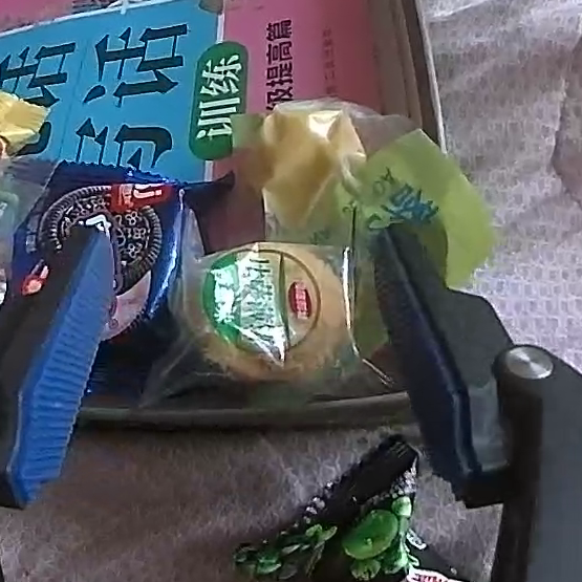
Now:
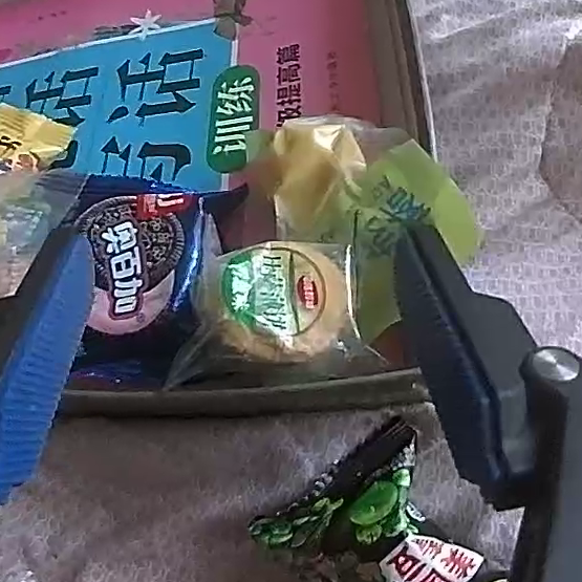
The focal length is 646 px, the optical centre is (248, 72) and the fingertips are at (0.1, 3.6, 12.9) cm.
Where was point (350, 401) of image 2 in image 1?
[344, 420]
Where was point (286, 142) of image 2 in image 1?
[277, 128]
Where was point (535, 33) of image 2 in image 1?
[548, 13]
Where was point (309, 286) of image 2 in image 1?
[302, 295]
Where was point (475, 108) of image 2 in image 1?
[484, 93]
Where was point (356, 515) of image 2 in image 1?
[352, 547]
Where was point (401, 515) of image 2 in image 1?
[401, 549]
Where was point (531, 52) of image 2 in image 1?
[545, 34]
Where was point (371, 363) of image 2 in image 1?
[370, 381]
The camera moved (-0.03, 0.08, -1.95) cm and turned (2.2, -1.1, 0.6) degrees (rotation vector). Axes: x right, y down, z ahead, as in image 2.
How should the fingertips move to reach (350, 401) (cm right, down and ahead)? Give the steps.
In image 1: (344, 420)
Lens distortion: large, but it has little effect on this depth
Without the rotation = (344, 420) rotated by (-2.2, 1.1, -0.6) degrees = (363, 453)
Shift in y = 453 - 401 = 52 px
Pixels from centre = 453 - 72 = 381 px
Depth = (focal length × move down - pixels from centre × move ahead) / shift = (646 × 0.08 - 381 × (-1.95)) / 52 = (51.68 - (-742.95)) / 52 = 794.63 / 52 = 15.3 cm
Right of the camera ≈ 2.7 cm
Down from the camera ≈ 8.7 cm
Offset = (right, down, depth) - fingertips = (2.7, 8.7, 15.3) - (0.1, 3.6, 12.9) = (2.6, 5.1, 2.4) cm
Between the fingers? no
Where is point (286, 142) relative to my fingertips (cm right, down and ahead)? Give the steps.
In image 1: (277, 128)
Lens distortion: small
Without the rotation = (277, 128) rotated by (-2.2, 1.1, -0.6) degrees = (290, 153)
Shift in y = 153 - 142 = 11 px
Pixels from centre = 153 - 72 = 81 px
Depth = (focal length × move down - pixels from centre × move ahead) / shift = (646 × 0.08 - 81 × (-1.95)) / 11 = (51.68 - (-157.95)) / 11 = 209.63 / 11 = 19.1 cm
Right of the camera = (x - centre x) × depth / focal length = (286 - 248) × 19.1 / 646 = 1.1 cm
Down from the camera = (y - centre y) × depth / focal length = (142 - 72) × 19.1 / 646 = 2.1 cm
Offset = (right, down, depth) - fingertips = (1.1, 2.1, 19.1) - (0.1, 3.6, 12.9) = (1.0, -1.5, 6.2) cm
Between the fingers? no
